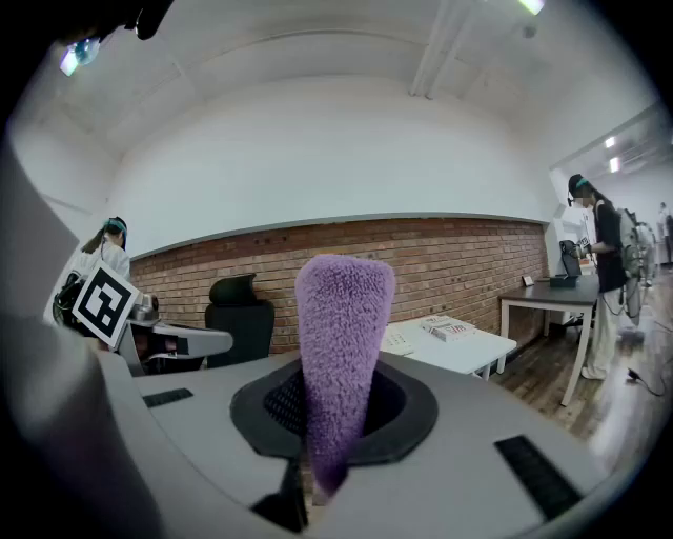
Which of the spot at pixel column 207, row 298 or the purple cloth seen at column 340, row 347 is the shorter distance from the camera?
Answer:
the purple cloth seen at column 340, row 347
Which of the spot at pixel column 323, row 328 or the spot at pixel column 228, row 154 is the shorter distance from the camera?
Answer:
the spot at pixel column 323, row 328
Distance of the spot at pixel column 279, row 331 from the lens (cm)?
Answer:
94.0 centimetres
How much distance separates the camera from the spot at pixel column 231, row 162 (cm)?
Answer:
85.3 centimetres
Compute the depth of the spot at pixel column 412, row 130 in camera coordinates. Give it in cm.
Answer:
94.8 centimetres
